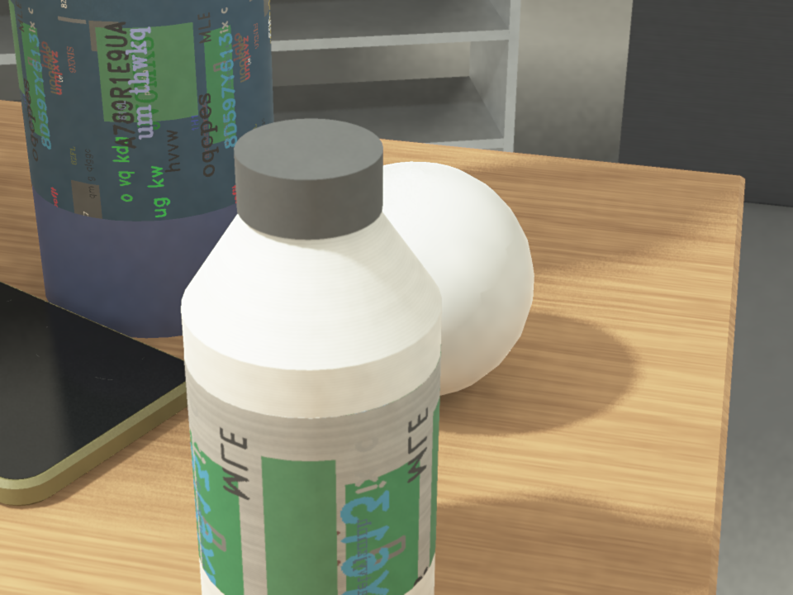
The bottle at <313, 378> is at a depth of 29.5cm.
Looking through the camera, the point at <580, 4> is about 266.7cm away.
The camera is separated from the point at <472, 253> by 39.2cm.
Looking through the camera, the point at <740, 230> is about 52.6cm away.
